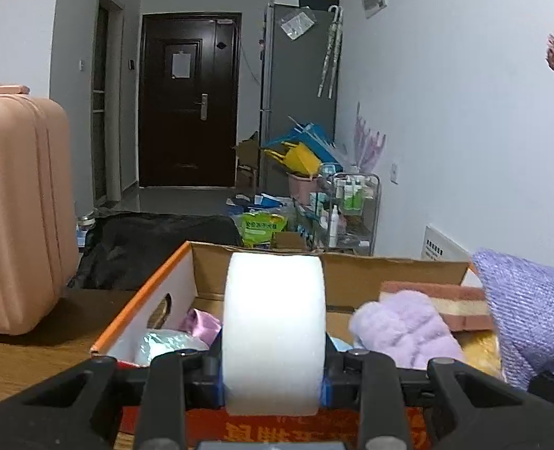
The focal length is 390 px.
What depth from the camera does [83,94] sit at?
274.9 centimetres

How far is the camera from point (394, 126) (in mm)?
1729

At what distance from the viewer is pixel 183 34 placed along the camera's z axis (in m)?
4.07

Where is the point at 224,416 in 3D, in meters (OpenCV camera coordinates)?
(-0.032, 0.116, 0.214)

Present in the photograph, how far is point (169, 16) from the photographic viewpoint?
3.98 metres

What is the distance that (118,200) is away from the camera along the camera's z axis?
147.23 inches

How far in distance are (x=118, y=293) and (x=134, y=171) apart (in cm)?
429.6

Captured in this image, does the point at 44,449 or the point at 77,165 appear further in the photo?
the point at 77,165

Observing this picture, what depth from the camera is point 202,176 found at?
15.097ft

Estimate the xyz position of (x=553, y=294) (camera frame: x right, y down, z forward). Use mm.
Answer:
(125, 30, 142)

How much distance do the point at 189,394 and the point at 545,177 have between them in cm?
95.8

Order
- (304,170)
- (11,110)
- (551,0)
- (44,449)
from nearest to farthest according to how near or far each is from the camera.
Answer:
(44,449) → (11,110) → (551,0) → (304,170)

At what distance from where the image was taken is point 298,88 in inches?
107.98

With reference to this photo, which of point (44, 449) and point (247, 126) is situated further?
point (247, 126)

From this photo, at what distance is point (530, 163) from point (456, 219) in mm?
403

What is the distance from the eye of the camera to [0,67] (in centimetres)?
199.0

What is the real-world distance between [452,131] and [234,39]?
3641mm

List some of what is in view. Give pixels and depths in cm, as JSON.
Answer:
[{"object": "pink-and-yellow sponge", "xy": [448, 304], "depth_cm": 26.0}, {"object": "open cardboard box", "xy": [151, 293], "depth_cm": 31.3}, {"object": "brown table", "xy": [16, 376], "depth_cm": 26.6}, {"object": "cloth", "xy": [552, 330], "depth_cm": 13.1}, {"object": "white foam sponge", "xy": [274, 335], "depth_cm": 10.6}]
